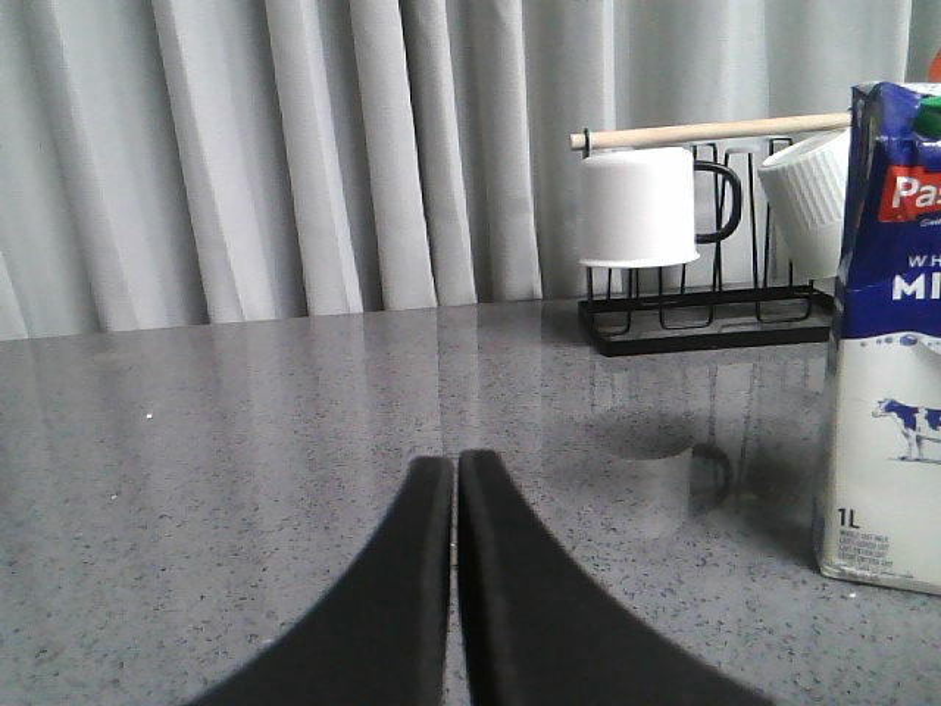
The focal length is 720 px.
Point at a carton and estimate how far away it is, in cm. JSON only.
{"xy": [877, 503], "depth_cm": 29.0}
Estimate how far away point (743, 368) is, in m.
0.546
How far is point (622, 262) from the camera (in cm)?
55.4
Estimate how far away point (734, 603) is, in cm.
29.7
